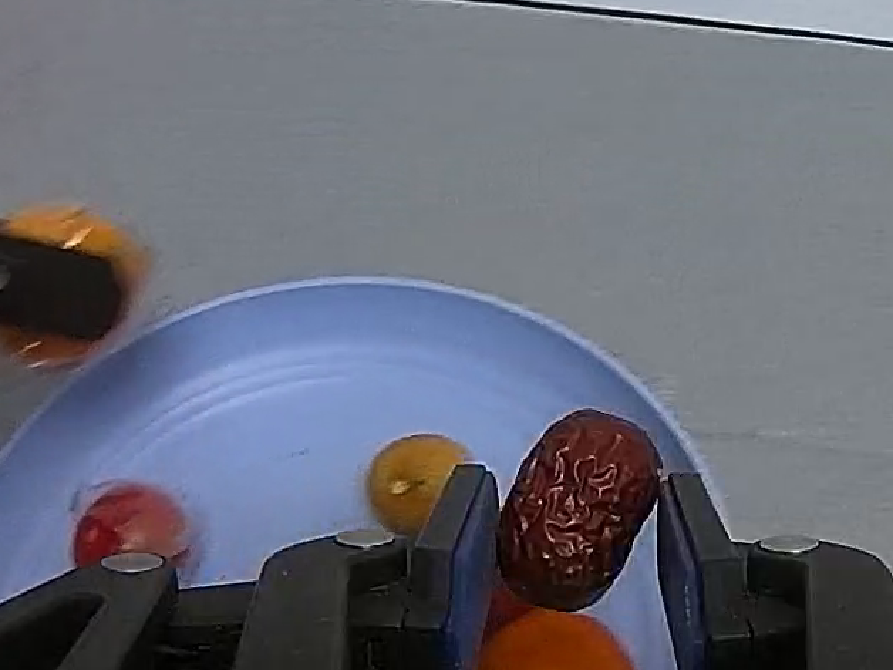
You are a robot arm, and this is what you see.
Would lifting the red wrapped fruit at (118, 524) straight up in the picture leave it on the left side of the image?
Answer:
yes
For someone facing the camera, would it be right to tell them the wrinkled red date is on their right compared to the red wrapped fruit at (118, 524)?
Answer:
no
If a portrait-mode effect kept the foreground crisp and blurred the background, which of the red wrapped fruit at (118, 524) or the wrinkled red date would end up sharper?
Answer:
the wrinkled red date
